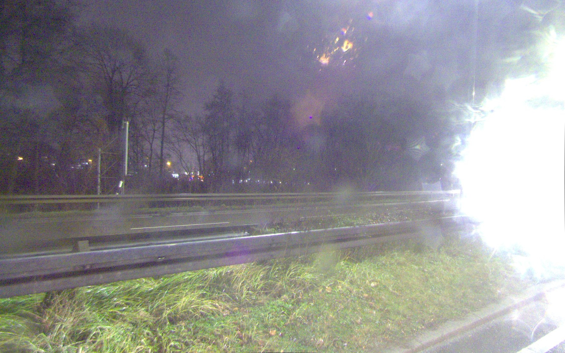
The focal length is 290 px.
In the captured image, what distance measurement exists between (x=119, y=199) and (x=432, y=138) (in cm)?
3840

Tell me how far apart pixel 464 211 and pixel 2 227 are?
38.7 feet

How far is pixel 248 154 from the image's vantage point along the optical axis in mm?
38754

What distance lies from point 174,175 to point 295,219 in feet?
46.3

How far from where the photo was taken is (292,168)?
72.1 feet

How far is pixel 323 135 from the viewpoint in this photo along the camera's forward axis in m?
51.8

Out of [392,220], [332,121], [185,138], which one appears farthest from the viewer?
[185,138]

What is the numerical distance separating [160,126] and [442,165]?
1409 inches

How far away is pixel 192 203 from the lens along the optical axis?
1659cm

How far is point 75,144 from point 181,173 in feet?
16.7

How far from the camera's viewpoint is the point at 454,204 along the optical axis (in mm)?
6490

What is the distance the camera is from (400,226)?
15.7 ft

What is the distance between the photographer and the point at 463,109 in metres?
6.11

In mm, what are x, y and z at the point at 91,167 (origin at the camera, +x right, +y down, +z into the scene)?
(-8251, -470, 12404)

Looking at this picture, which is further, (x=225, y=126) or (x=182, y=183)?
(x=225, y=126)

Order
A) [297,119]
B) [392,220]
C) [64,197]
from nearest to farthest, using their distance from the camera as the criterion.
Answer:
[392,220] < [64,197] < [297,119]

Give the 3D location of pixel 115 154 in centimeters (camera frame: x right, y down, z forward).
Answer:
(-718, -97, 1228)

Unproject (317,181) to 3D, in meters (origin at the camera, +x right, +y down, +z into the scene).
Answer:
(2.79, 0.24, 24.89)

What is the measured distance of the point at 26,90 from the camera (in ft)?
55.8

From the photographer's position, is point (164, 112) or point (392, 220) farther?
point (164, 112)

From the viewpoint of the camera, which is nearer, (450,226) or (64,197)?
(450,226)

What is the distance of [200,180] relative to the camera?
56.5ft

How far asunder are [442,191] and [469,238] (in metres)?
27.7
